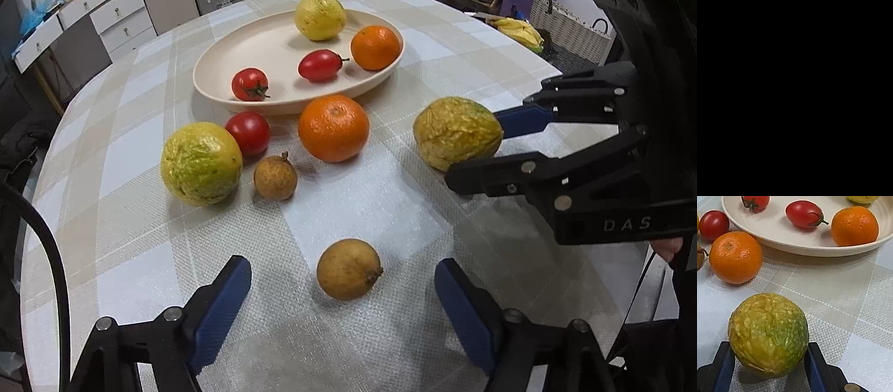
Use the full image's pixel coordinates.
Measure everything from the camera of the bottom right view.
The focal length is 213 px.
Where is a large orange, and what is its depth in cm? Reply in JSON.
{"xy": [735, 258], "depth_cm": 15.0}
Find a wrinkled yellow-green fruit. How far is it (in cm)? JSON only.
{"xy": [769, 334], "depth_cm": 10.3}
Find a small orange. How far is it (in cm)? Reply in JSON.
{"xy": [854, 226], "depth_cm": 15.2}
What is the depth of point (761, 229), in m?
0.203
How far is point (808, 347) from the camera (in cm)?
11.3
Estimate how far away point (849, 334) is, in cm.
14.2
